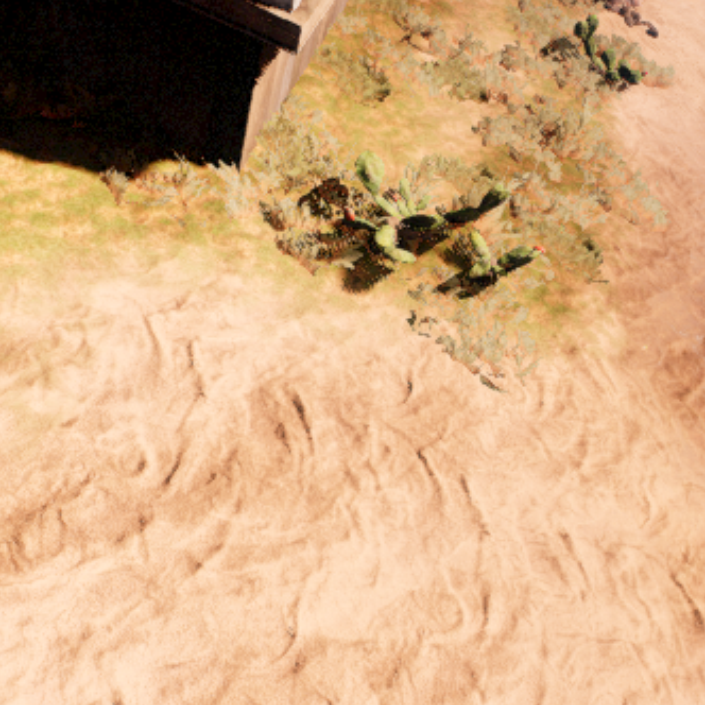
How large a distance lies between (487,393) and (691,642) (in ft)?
5.16

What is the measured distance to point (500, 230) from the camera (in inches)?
184

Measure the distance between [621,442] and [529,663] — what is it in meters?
1.54

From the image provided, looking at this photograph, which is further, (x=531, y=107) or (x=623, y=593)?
(x=531, y=107)

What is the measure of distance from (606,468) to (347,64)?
12.4 feet

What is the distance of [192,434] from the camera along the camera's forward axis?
2.93m

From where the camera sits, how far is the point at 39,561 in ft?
7.97

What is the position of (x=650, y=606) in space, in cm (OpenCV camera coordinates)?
(139, 119, 291)

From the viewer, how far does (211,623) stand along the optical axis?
7.89 ft

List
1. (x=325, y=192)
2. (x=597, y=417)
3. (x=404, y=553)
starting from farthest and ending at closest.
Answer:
(x=325, y=192), (x=597, y=417), (x=404, y=553)

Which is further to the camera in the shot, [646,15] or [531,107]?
[646,15]

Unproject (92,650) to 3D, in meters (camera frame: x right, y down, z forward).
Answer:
(-0.83, 0.99, 2.27)

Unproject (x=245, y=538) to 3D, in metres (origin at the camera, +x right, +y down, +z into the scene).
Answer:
(-0.40, 0.74, 2.67)

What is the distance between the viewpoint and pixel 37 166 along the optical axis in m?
3.85

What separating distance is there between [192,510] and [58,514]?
0.45m

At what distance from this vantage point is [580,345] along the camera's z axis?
414cm

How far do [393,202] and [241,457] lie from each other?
82.5 inches

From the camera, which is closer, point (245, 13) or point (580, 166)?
point (245, 13)

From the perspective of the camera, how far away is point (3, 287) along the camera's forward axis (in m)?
3.22

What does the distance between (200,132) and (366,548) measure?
8.67ft

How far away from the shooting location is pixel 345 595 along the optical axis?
259cm

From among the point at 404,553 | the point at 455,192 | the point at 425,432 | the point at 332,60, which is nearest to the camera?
the point at 404,553

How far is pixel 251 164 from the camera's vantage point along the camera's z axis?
439 centimetres
